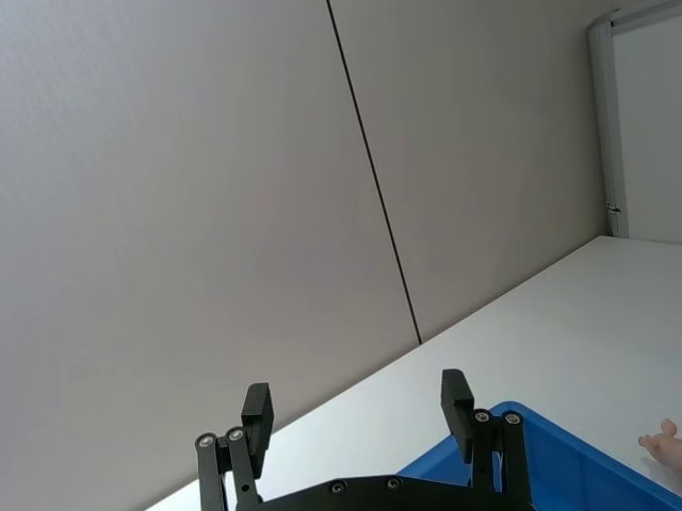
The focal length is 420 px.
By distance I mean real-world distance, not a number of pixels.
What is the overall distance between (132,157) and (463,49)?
446mm

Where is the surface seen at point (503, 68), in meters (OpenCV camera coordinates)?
(0.236, -0.265, 0.612)

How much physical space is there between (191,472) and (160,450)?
4.8 cm

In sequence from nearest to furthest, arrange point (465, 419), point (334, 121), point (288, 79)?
point (465, 419), point (288, 79), point (334, 121)

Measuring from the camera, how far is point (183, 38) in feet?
1.37

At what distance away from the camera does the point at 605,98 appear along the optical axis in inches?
26.63

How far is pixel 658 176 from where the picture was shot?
0.65 m

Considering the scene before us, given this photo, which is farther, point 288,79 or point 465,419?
point 288,79

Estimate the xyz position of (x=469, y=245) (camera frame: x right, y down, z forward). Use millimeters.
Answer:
(191, -6, 634)

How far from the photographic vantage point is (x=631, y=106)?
0.65 meters

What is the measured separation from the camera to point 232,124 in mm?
450

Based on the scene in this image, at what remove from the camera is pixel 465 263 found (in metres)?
0.64

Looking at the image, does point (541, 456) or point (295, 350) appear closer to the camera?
point (541, 456)

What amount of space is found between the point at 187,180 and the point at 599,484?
441mm

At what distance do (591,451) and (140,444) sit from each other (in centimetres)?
43.1

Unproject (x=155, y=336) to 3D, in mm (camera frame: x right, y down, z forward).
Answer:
(-199, 93, 444)

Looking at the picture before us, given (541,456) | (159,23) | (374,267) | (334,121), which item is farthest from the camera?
(374,267)

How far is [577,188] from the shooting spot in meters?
0.73

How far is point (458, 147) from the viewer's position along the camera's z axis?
1.959 ft

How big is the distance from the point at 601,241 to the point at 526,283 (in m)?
0.20

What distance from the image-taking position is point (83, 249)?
0.40 metres

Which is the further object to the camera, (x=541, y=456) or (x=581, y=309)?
(x=581, y=309)

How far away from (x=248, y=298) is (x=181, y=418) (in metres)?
0.15
